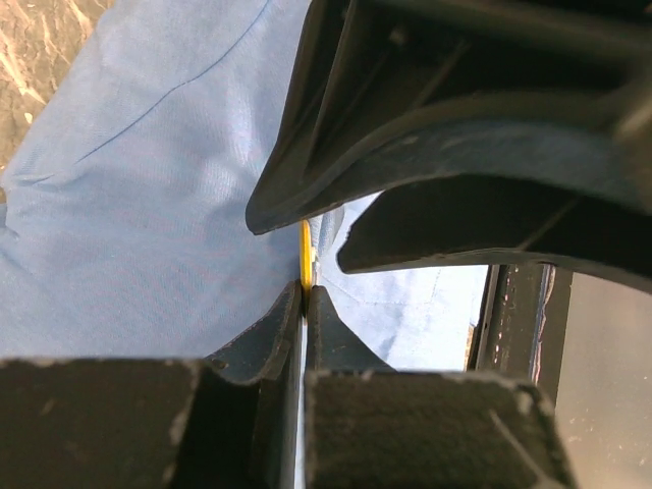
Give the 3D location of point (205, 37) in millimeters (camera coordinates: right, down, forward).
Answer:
(-55, -96, 182)

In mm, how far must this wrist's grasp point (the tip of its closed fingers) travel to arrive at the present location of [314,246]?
18

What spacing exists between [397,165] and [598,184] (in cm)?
3.6

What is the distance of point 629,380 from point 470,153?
64.8 cm

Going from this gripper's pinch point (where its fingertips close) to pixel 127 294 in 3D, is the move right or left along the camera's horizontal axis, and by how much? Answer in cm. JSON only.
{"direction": "left", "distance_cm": 7.9}

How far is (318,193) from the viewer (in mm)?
101

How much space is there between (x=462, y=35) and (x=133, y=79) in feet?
0.53

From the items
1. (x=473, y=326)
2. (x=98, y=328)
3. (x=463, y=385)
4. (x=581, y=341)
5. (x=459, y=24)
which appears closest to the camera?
(x=463, y=385)

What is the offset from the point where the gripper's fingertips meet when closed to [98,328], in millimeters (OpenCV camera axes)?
(-89, 17, 17)

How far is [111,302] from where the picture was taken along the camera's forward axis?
0.17 metres

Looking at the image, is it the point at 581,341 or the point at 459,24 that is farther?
the point at 581,341

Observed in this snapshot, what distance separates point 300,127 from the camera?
0.12 metres

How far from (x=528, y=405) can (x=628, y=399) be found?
2.214ft

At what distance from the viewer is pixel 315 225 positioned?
0.15m

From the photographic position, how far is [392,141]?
0.241 feet

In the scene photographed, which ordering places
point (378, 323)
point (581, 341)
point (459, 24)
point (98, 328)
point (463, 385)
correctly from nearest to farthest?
point (463, 385) → point (459, 24) → point (98, 328) → point (378, 323) → point (581, 341)

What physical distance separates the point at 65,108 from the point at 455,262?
180 millimetres

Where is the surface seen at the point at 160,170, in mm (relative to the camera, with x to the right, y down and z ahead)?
(-73, -34, 176)

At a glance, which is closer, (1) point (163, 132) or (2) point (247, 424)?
(2) point (247, 424)

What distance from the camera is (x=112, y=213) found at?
6.83 inches

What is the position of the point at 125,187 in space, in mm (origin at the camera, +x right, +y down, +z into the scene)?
(-87, -26, 174)

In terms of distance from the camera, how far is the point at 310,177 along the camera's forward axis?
0.11 m

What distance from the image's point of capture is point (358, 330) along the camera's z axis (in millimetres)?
289

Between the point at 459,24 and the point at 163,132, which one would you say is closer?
the point at 459,24

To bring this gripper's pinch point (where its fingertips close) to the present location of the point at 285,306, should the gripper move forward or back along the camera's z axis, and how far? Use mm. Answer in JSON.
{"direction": "back", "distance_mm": 32}

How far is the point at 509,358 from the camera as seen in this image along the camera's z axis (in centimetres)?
40.4
